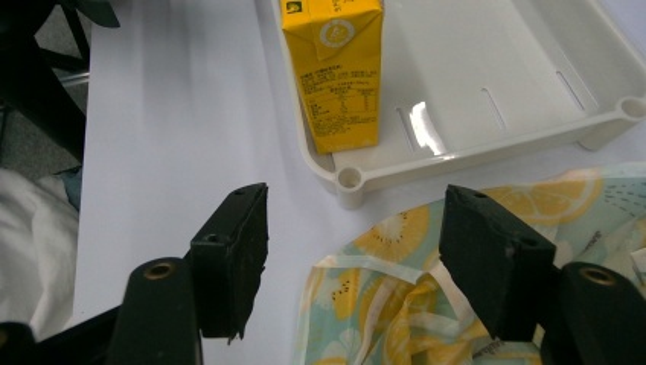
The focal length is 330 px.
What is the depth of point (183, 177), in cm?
23.7
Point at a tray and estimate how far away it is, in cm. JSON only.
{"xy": [514, 73], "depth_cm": 24.0}
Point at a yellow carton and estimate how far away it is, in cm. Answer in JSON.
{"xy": [331, 26], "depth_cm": 13.4}
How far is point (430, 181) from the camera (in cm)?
21.6
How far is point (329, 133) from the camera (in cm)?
20.4
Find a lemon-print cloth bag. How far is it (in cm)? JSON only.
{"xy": [386, 312], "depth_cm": 15.9}
